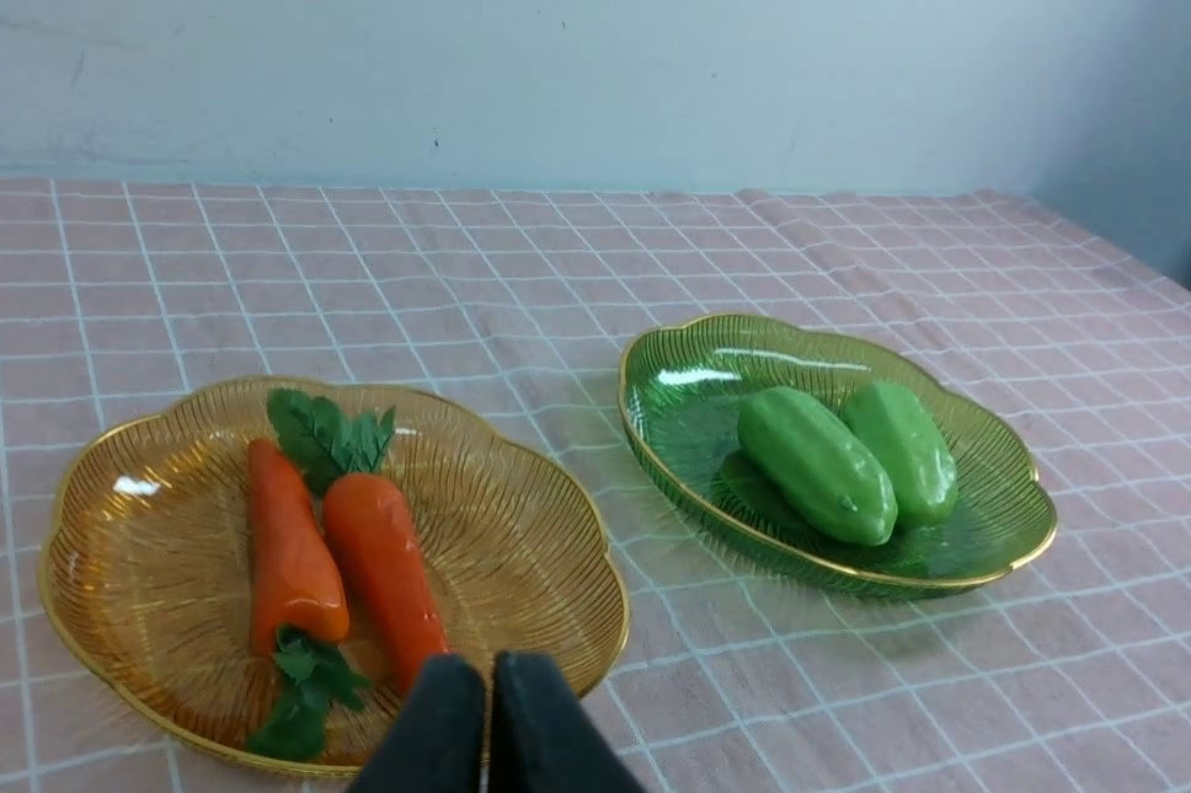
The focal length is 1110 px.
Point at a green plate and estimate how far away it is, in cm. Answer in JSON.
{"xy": [700, 364], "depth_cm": 69.9}
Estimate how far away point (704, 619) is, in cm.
54.5
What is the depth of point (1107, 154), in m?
1.17
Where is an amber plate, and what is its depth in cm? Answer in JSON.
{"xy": [143, 576], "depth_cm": 47.9}
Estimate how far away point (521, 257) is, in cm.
82.9
